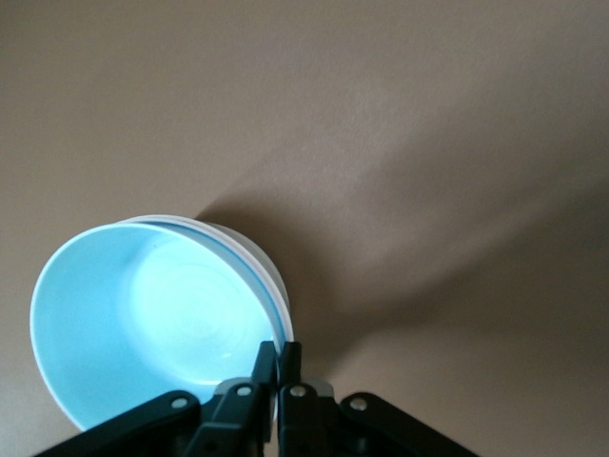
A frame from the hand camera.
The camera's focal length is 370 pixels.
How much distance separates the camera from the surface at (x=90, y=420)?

Approx. 16.9 cm.

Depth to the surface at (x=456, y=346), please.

Approx. 18.3 cm.

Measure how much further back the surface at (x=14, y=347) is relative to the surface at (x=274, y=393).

Approx. 15.3 cm.

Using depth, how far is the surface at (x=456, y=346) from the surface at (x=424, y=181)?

Approx. 8.4 cm.

